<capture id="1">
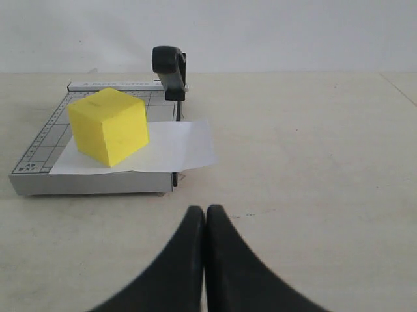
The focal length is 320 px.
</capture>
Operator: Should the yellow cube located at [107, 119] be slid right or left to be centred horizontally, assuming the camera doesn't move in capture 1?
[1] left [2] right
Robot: 2
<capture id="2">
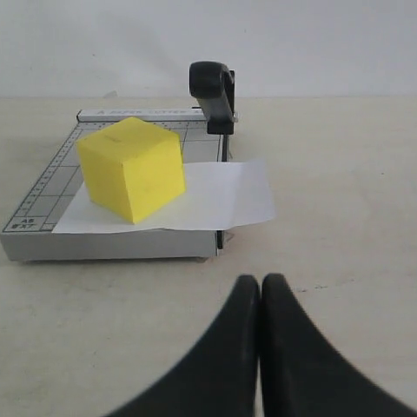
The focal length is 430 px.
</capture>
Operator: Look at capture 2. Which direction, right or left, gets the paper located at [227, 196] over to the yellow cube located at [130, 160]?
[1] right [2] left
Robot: 2
